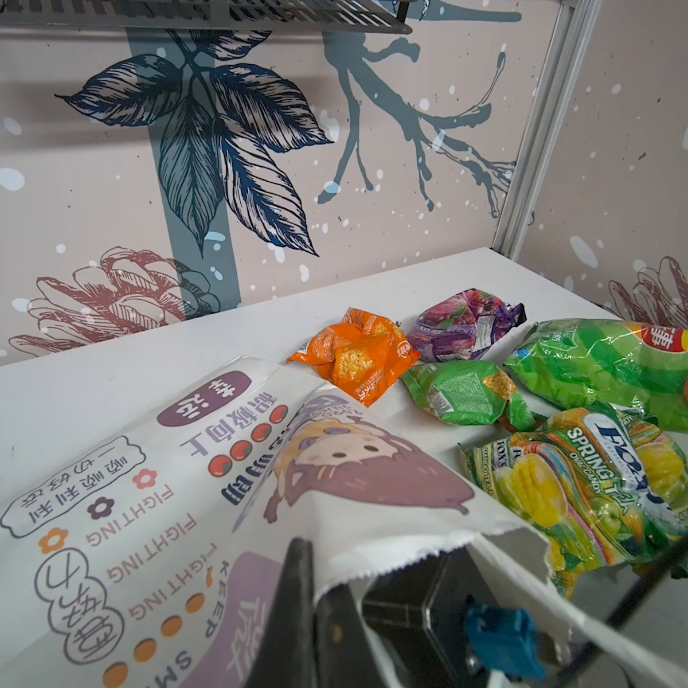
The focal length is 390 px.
Input: How long is the small green packet seen at x=466, y=390 from one end to the other?
Output: Approx. 11.9 centimeters.
